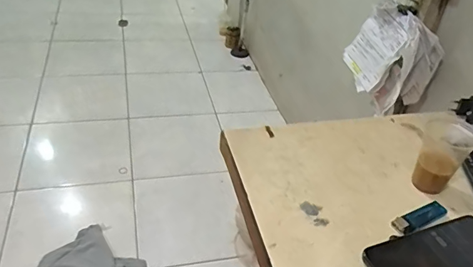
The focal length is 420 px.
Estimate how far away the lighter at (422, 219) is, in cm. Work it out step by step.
Opposite edges: (394, 228), (443, 206)
Actual size ~ 6.9 cm
Size in the image = sqrt((443 - 394)**2 + (228 - 206)**2) = 54 px
Distance = focal length * actual size / size in the image = 420 * 6.9 / 54 = 53.7 cm
